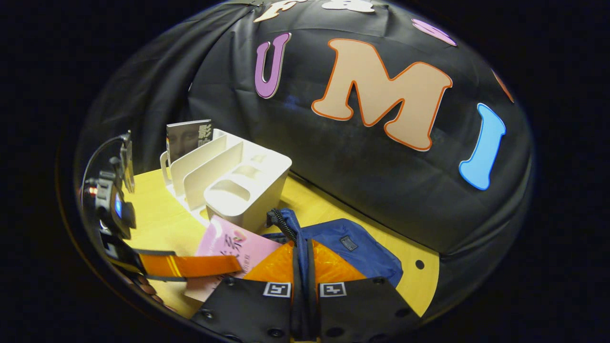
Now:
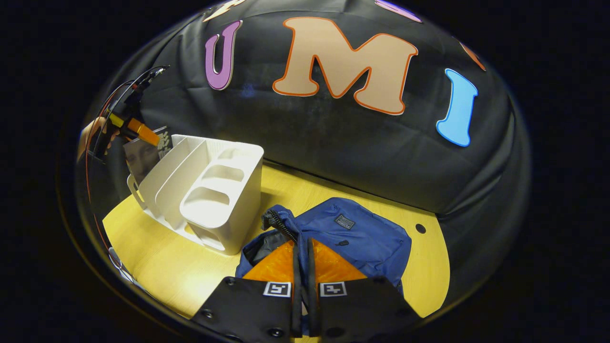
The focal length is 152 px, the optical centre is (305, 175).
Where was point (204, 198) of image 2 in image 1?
[227, 190]
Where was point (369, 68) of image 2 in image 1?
[402, 100]
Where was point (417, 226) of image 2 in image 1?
[418, 261]
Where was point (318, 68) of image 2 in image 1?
[355, 94]
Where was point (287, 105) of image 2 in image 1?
[322, 125]
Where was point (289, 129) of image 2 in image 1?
[321, 148]
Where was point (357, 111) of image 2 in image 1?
[385, 142]
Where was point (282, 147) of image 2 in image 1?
[310, 164]
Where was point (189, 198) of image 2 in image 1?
[214, 187]
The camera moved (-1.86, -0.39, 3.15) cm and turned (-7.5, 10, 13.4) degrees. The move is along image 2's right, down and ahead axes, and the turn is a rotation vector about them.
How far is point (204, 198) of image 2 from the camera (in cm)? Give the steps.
Match in image 1: (227, 190)
Lens distortion: too large to triangulate
Depth ≈ 24.2 cm
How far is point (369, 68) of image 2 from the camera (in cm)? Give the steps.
Match in image 1: (402, 100)
Lens distortion: too large to triangulate
Depth ≈ 26.5 cm
